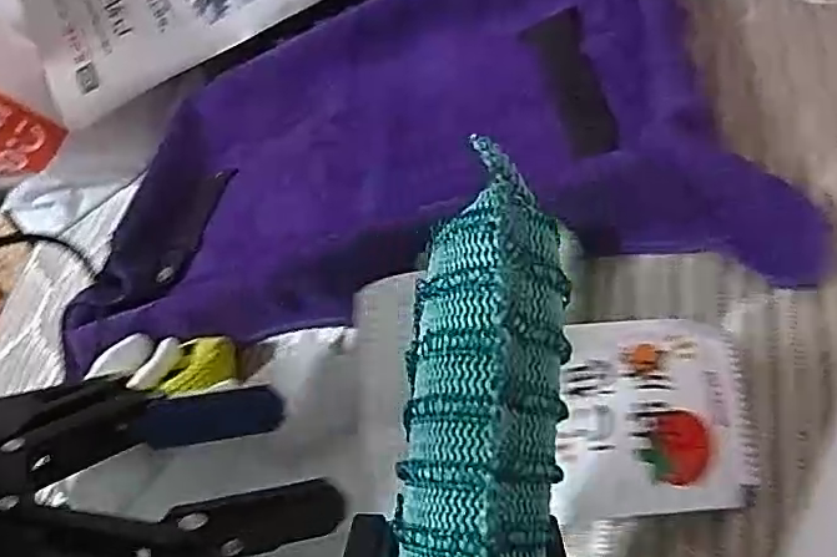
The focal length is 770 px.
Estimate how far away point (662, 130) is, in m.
0.23
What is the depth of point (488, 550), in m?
0.07
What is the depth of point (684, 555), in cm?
19.7
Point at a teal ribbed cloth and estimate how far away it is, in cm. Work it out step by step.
Location: (489, 347)
Endpoints: (397, 542), (545, 555)
Apparent size = √((545 - 397)² + (555 - 542)²) = 149 px
Real size ≈ 1.5 cm
Depth = focal length · real size / apparent size = 770 · 1.5 / 149 = 7.8 cm
